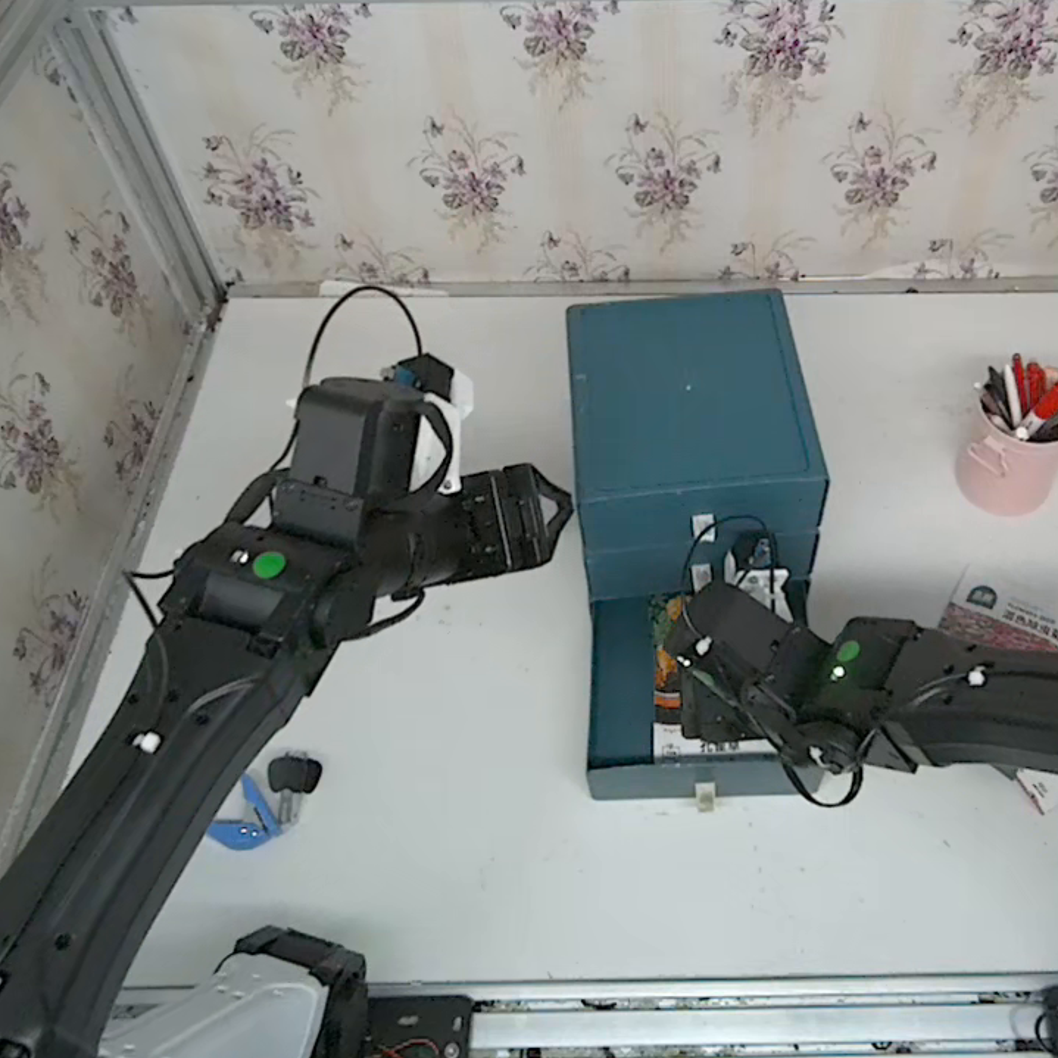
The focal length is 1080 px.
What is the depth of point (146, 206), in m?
1.129
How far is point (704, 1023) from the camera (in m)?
0.763
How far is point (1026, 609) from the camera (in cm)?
95.8
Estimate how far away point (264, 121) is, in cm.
109.6
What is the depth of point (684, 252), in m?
1.231
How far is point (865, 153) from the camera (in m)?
1.150
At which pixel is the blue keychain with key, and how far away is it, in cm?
(293, 779), 84.3 cm
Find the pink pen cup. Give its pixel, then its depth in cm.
(1007, 474), 97.3 cm
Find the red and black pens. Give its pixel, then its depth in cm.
(1019, 395), 100.1 cm
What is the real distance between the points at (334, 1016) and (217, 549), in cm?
32.7
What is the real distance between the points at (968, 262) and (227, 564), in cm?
95.1
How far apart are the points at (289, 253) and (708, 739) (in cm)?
76.9
